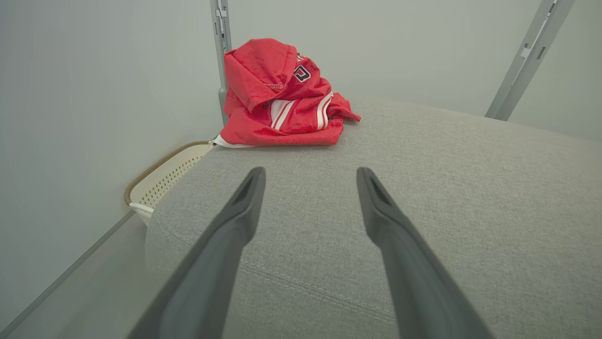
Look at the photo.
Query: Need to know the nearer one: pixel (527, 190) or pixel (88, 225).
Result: pixel (527, 190)
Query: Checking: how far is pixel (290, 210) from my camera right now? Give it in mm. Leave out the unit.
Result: 265
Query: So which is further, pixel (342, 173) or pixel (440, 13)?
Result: pixel (440, 13)
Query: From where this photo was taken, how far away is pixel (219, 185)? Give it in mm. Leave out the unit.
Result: 290
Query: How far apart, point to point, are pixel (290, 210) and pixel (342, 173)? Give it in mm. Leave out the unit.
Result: 89
